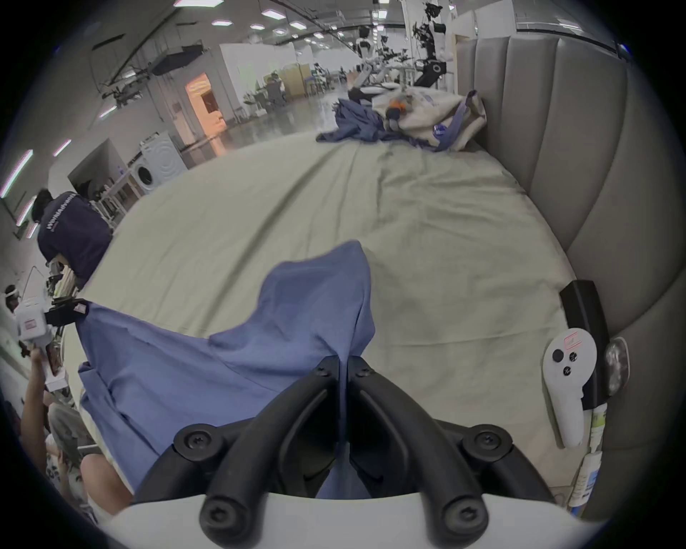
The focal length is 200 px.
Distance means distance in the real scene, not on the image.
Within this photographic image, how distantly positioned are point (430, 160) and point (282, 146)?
0.498 meters

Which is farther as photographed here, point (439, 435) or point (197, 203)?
point (197, 203)

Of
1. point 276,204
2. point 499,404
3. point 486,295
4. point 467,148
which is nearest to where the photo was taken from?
point 499,404

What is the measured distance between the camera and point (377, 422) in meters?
0.062

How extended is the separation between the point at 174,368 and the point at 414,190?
452 millimetres

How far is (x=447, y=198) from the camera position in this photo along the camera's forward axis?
0.954 feet

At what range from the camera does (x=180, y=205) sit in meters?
0.499

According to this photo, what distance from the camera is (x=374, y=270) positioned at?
9.33 inches

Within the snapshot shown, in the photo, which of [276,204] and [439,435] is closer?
[439,435]

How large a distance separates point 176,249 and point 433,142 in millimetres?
663

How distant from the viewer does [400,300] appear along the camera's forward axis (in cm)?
21.0

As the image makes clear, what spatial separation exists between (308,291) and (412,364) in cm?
12.5

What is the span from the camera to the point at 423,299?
0.675 feet

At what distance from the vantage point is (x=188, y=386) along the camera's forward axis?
0.567 feet

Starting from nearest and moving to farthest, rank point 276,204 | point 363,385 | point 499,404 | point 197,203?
point 363,385, point 499,404, point 276,204, point 197,203

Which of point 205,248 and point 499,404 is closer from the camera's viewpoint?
point 499,404

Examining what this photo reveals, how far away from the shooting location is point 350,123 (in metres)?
0.536

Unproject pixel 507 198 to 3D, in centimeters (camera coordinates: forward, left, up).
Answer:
(27.3, -29.9, 13.9)

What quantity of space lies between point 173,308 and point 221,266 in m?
0.113

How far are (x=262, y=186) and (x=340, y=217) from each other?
247 millimetres

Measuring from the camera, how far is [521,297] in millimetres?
179

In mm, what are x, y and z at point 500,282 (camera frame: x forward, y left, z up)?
(196, -189, -9)

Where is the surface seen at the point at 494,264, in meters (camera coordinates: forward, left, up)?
(0.210, -0.191, 0.013)
